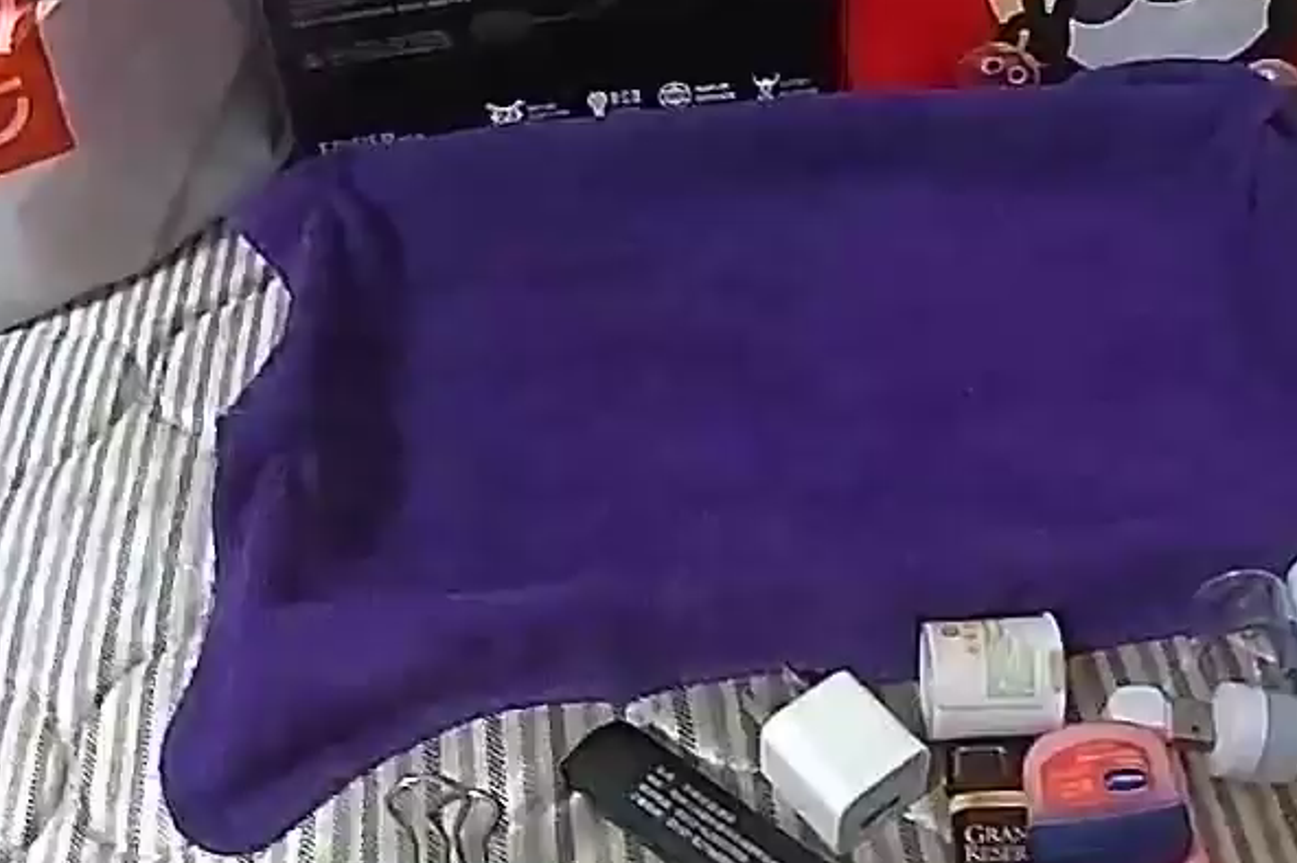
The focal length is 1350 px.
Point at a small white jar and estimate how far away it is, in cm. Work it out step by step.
Location: (991, 671)
Endpoints: (918, 683), (1066, 674)
Size in pixels = √((1066 − 918)² + (683 − 674)²) = 148 px
Real size ≈ 3.5 cm
Distance = focal length × real size ÷ size in pixels = 1350 × 3.5 ÷ 148 = 31.9 cm
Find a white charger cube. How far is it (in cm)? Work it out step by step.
Location: (842, 758)
Endpoints: (780, 816), (892, 714)
Size in pixels = √((892 − 780)² + (816 − 714)²) = 151 px
Real size ≈ 3.4 cm
Distance = focal length × real size ÷ size in pixels = 1350 × 3.4 ÷ 151 = 30.4 cm
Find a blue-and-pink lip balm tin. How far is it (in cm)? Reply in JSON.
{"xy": [1105, 791], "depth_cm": 27.6}
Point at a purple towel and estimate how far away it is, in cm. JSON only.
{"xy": [859, 375], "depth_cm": 39.8}
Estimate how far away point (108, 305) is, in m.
0.460
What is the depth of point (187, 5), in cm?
41.3
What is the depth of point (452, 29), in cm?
45.2
